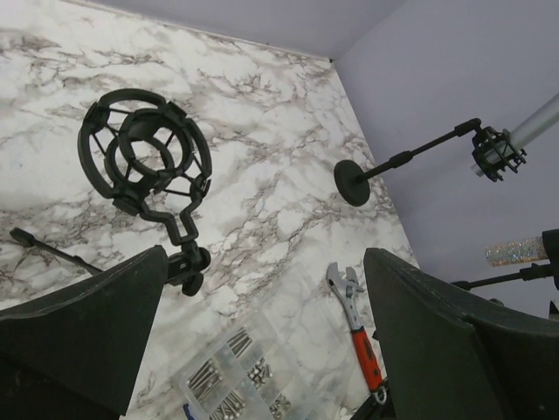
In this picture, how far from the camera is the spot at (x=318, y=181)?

693 millimetres

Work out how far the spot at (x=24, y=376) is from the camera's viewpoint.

65 millimetres

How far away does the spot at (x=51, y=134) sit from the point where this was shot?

387 millimetres

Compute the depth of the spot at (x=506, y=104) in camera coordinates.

712 millimetres

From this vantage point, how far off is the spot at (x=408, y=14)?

802 millimetres

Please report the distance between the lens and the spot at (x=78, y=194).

384 millimetres

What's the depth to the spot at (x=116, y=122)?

444 millimetres

